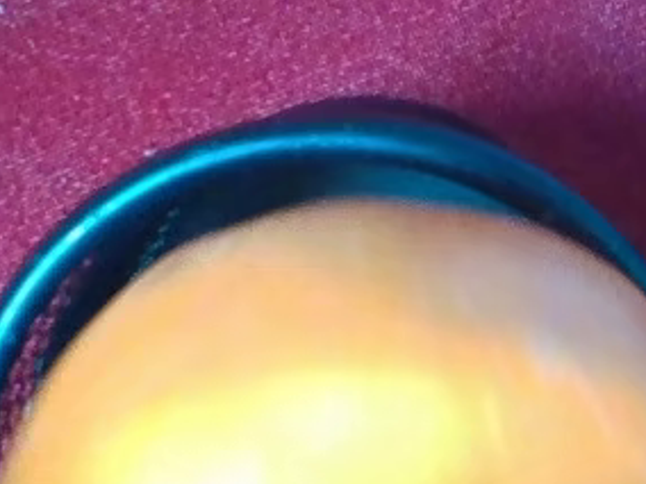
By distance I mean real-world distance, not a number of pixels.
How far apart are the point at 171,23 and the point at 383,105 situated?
4.0 cm

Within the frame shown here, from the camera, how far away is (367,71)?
0.24 metres

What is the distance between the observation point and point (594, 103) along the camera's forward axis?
0.24 m

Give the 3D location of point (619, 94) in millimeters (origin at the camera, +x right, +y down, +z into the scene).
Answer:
(52, -26, 241)

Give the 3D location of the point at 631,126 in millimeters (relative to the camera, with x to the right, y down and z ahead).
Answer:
(54, -20, 241)

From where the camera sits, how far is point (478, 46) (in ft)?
0.79

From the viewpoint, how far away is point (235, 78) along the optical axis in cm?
24.4

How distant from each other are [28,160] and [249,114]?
0.04 metres

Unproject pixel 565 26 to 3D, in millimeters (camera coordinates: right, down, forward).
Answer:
(42, -37, 239)

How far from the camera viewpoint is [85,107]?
0.25 meters

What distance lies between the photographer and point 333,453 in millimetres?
100

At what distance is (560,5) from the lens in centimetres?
23.8

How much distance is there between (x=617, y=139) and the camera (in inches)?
9.52

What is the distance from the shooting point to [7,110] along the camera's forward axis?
24.7 centimetres
